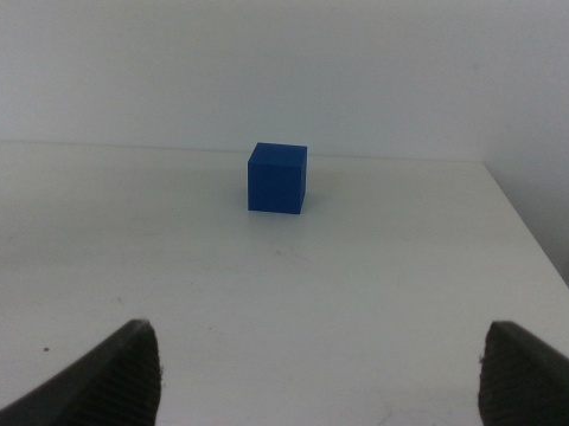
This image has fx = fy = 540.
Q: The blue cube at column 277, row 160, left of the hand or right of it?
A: Left!
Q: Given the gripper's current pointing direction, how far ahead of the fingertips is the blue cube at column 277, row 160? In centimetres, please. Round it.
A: It's 38 cm.
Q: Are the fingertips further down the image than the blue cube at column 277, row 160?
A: Yes.
